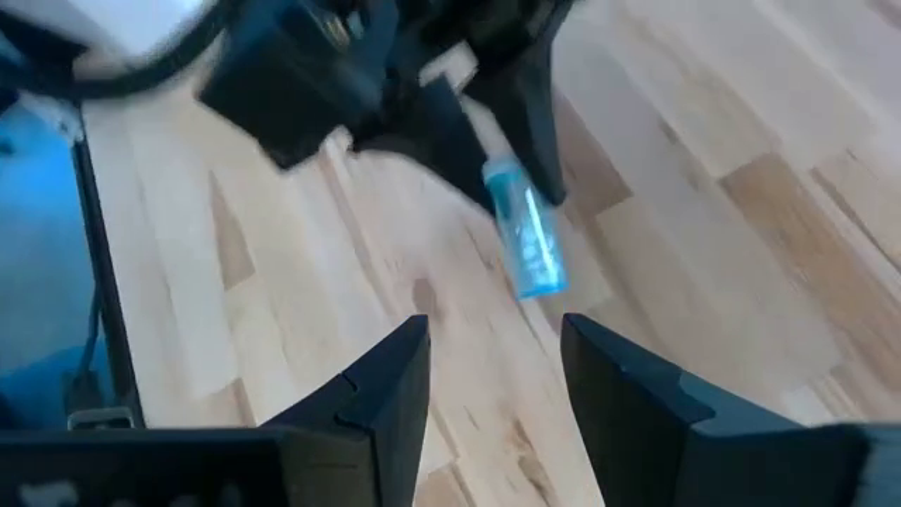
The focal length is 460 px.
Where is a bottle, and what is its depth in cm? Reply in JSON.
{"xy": [537, 268], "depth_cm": 18.0}
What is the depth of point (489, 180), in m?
0.200
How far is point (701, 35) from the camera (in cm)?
30.3
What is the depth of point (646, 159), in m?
0.293
